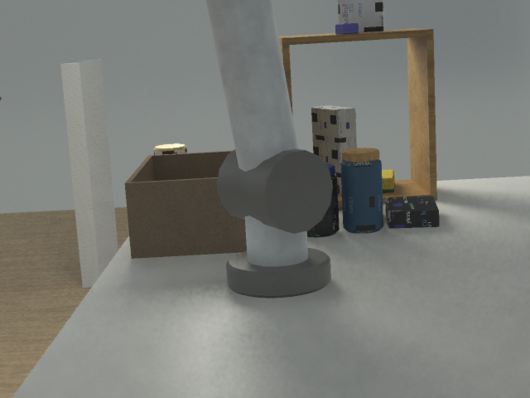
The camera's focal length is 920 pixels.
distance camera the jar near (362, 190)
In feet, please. 4.9 feet
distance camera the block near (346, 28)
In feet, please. 5.6 feet
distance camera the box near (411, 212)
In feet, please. 5.1 feet
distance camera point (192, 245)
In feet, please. 4.7 feet
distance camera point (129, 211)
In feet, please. 4.7 feet
